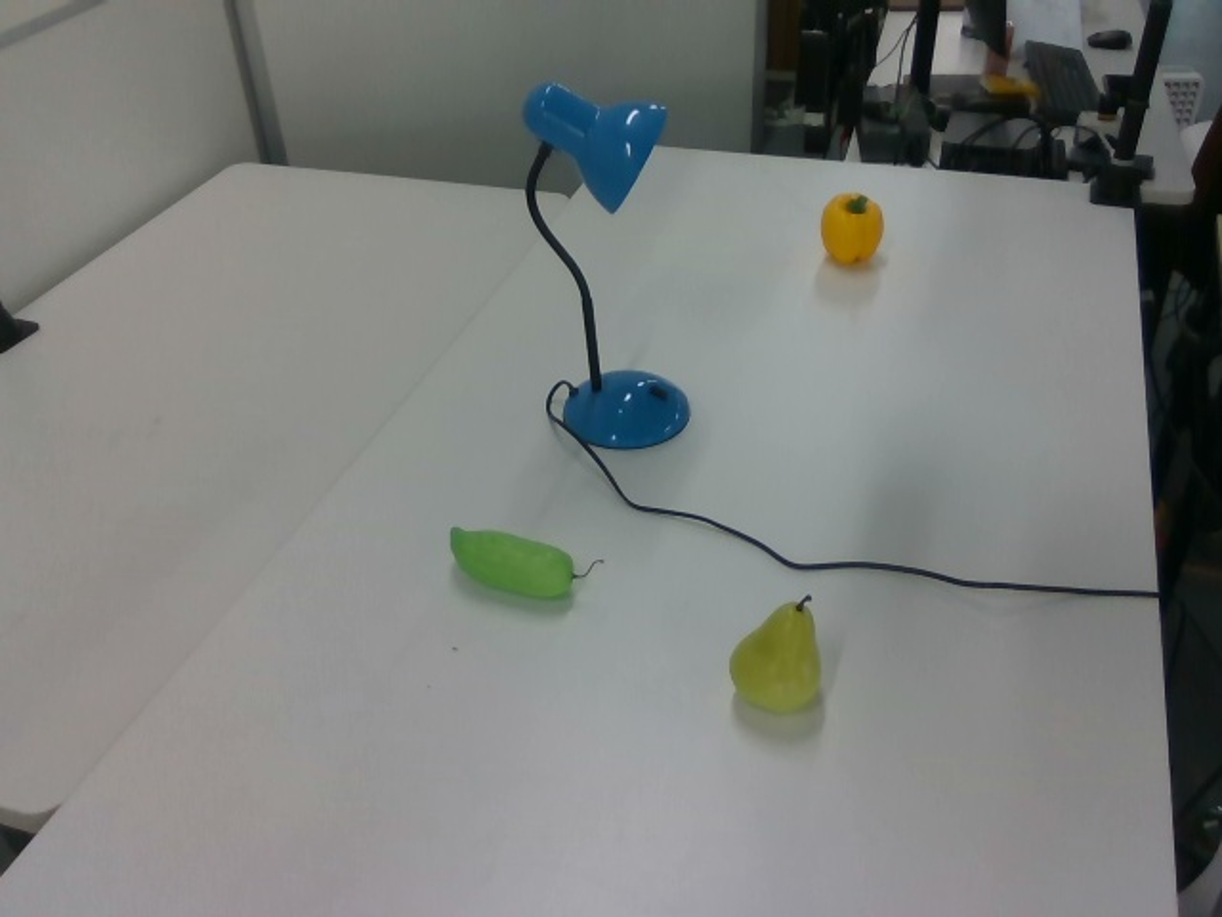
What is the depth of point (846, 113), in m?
1.076
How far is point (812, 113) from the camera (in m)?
0.987
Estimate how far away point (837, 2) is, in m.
0.954
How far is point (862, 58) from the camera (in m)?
1.026
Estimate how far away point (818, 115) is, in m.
0.986
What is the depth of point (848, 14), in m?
0.967
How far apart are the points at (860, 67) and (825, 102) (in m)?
0.102
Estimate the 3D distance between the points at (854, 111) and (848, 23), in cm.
10.5
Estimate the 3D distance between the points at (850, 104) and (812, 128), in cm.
10.0
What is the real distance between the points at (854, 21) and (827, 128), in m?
0.094
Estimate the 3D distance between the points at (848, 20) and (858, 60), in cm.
6.2
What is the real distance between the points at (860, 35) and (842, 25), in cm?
3.8
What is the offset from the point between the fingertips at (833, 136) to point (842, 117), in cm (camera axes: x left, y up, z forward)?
-1.5, 2.6, 3.1
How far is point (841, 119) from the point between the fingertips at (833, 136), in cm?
4.4
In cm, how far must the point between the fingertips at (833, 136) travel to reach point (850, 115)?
4.4
